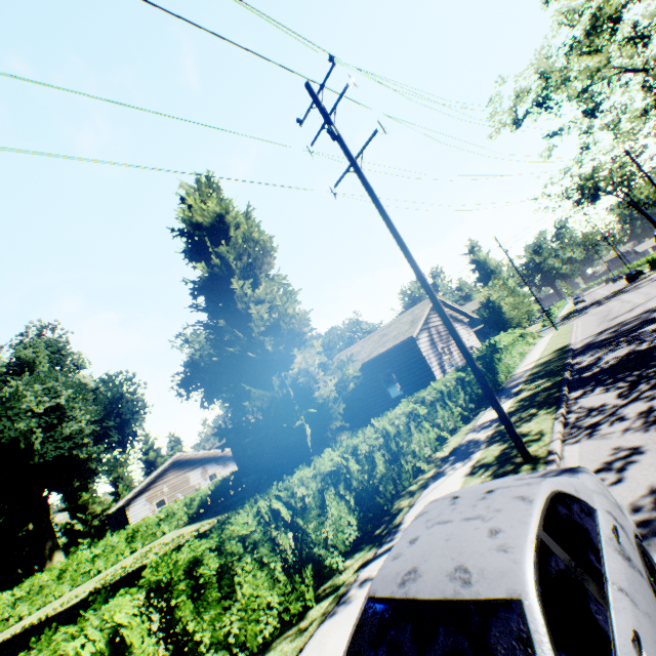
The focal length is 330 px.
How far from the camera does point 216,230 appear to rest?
20.2 metres

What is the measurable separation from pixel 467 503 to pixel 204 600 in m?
4.24

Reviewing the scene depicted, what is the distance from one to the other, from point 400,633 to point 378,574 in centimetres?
60

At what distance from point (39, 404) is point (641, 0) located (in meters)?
49.6

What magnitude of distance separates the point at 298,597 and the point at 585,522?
209 inches

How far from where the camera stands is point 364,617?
256cm

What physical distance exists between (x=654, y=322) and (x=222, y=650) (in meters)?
20.7

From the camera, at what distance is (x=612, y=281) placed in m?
79.9

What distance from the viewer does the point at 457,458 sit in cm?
979

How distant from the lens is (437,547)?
2703 mm

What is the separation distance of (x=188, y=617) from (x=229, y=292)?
16.0m

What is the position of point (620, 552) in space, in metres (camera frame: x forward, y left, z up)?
(2.66, -2.38, -1.83)

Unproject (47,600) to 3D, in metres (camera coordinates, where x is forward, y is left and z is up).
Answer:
(22.56, 19.28, -18.72)

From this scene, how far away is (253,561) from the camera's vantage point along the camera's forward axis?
5.65 m

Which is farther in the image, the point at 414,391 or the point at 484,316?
the point at 484,316

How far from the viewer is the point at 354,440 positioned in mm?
8539

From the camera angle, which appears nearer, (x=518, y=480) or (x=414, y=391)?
(x=518, y=480)

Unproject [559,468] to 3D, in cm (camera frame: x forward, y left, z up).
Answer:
(406, -286, -175)

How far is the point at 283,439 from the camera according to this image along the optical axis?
18.1 metres

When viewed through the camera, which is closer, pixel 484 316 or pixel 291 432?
pixel 291 432

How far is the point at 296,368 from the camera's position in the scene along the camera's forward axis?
1731 centimetres

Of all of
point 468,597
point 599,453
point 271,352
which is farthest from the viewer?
point 271,352

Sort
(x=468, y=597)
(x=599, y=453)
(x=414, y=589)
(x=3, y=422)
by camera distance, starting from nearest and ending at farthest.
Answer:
(x=468, y=597) → (x=414, y=589) → (x=599, y=453) → (x=3, y=422)
